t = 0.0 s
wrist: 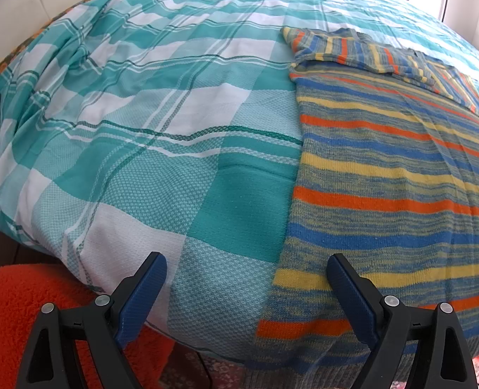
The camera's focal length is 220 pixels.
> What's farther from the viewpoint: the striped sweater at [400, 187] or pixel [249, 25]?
pixel [249, 25]
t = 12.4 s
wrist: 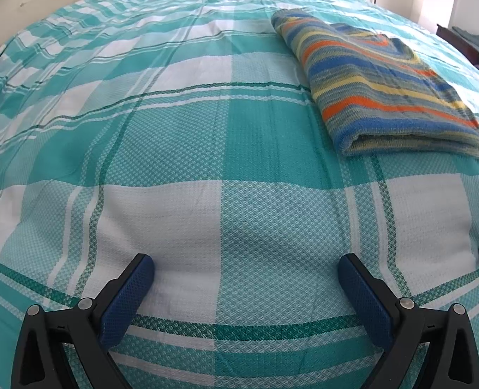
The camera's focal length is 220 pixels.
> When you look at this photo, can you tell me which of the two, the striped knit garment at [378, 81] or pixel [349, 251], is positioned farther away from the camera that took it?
the striped knit garment at [378, 81]
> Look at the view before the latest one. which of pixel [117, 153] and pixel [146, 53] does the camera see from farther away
pixel [146, 53]
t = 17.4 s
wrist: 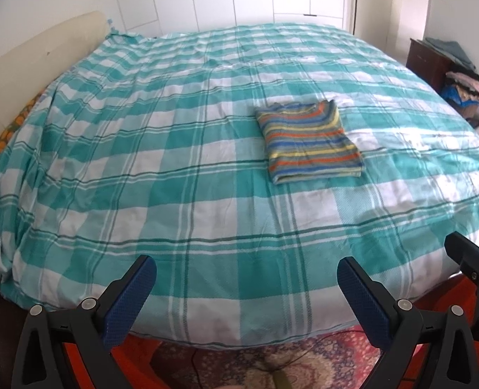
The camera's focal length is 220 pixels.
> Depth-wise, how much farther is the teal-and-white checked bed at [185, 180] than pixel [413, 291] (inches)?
7.3 inches
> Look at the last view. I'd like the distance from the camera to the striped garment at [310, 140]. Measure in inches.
17.3 inches
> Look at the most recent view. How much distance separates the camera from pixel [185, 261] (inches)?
12.5 inches
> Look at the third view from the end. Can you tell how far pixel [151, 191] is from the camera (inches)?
5.7 inches
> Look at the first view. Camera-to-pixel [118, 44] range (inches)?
13.5 inches
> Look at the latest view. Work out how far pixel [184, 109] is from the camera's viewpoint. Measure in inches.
23.7 inches
